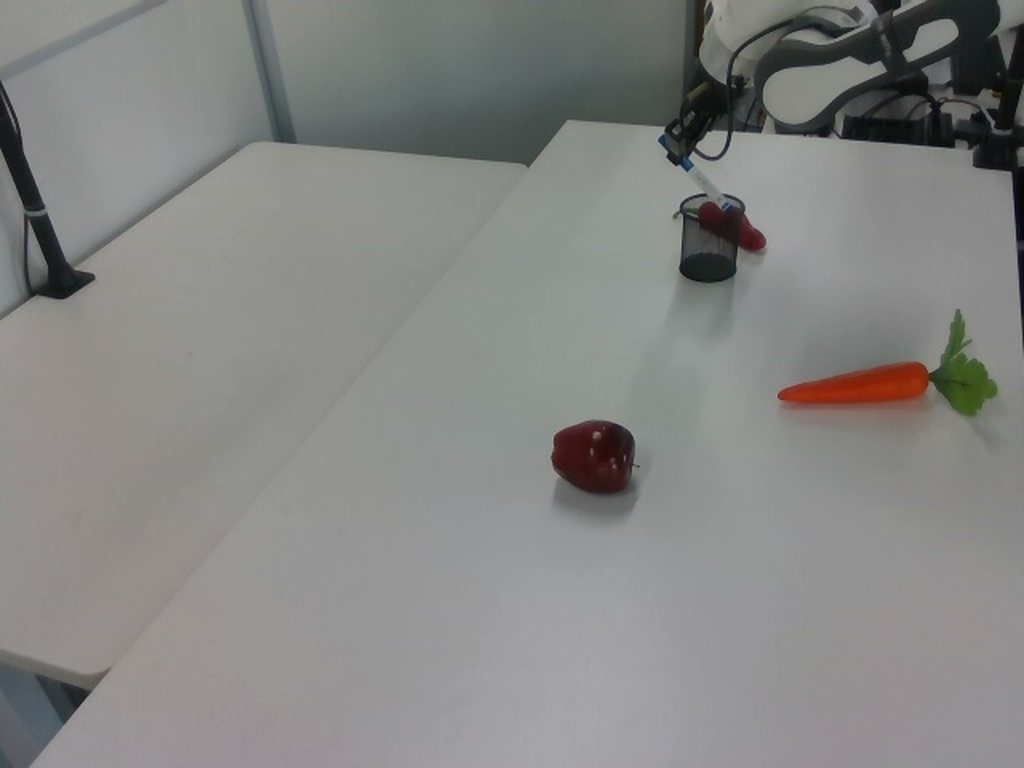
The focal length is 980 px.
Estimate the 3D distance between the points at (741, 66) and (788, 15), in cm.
8.5
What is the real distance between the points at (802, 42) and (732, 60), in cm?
12.6
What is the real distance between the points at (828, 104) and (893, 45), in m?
0.092
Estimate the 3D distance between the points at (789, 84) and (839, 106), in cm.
5.9
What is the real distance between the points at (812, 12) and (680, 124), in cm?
22.6
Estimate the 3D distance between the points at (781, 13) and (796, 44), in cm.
6.8
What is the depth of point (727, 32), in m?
1.143
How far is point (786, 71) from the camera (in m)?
1.041
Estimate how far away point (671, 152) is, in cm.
134.8
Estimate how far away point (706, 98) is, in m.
1.228
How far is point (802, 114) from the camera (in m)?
1.061
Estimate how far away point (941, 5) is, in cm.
93.3
